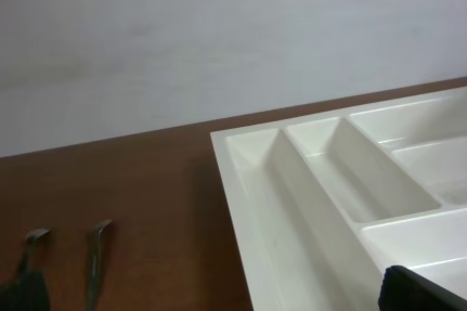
the tray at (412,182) distance along gripper axis: 0.21 m
the tray lateral offset relative to the gripper: right: 0.18 m
